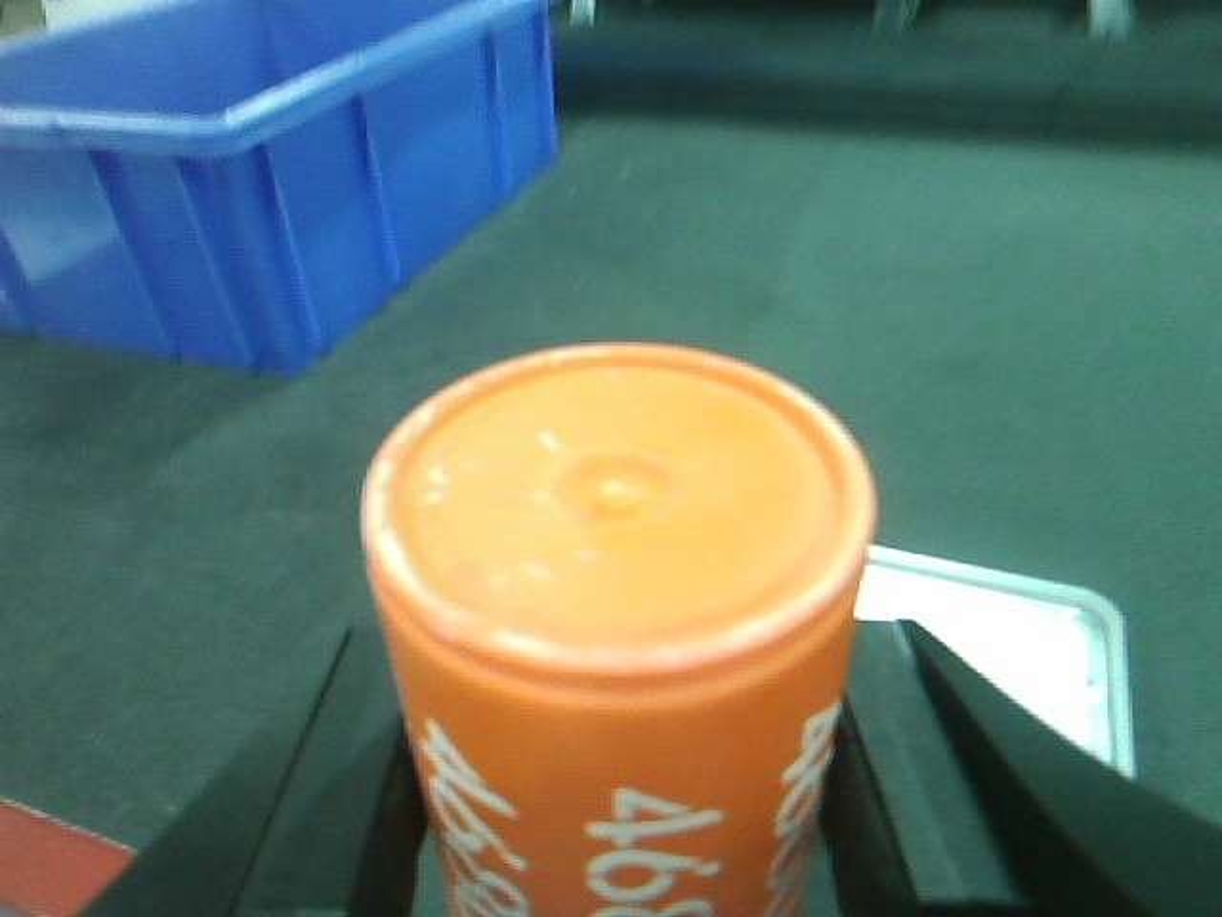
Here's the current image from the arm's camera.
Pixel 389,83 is fourteen centimetres above the table.
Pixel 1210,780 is zero centimetres above the table.
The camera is thirty-two centimetres above the table.
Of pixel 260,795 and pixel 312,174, pixel 312,174 is lower.
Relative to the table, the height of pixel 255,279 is seven centimetres.
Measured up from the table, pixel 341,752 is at twenty-five centimetres.
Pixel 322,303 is four centimetres above the table.
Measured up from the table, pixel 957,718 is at twenty-five centimetres.
